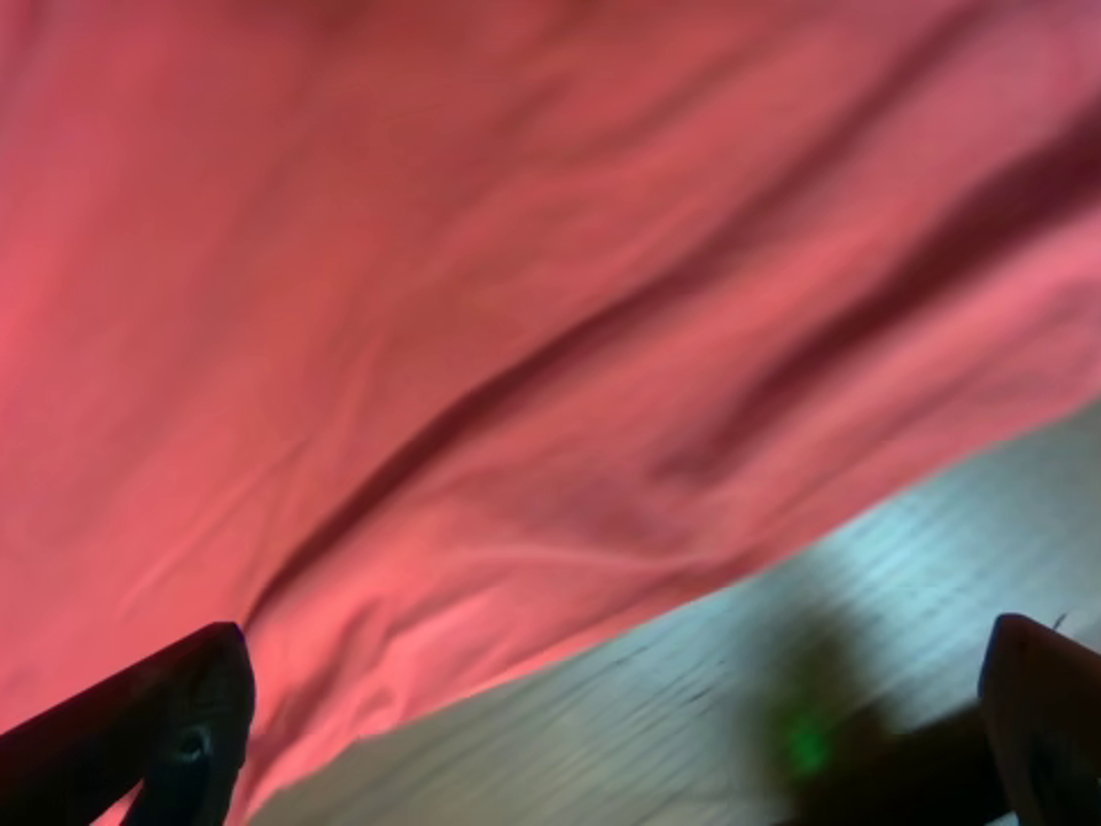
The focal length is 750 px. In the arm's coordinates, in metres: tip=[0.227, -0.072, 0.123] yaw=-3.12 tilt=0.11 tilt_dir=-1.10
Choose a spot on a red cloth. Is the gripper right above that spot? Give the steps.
Red cloth: at (436, 313)
Going straight down, the gripper lands at: (634, 379)
Gap right in the image ≈ -0.060 m
Gap up in the image ≈ 0.019 m
Image right, in the arm's axes = (cos(yaw), sin(yaw)) = (cos(-3.12), sin(-3.12)) = (-1.000, -0.022)
Image up, in the arm's axes = (-sin(yaw), cos(yaw)) = (0.022, -1.000)
Move = gap right · image right + gap up · image up = -0.060 · (-1.000, -0.022) + 0.019 · (0.022, -1.000) = (0.060, -0.018) m
Target = tip + move = (0.227, -0.072) + (0.060, -0.018) = (0.287, -0.090) m
Distance to move = √(0.060² + (-0.018)²) = 0.063 m
Lined up (within 0.02 m)? 0.063 ≥ 0.02, so no
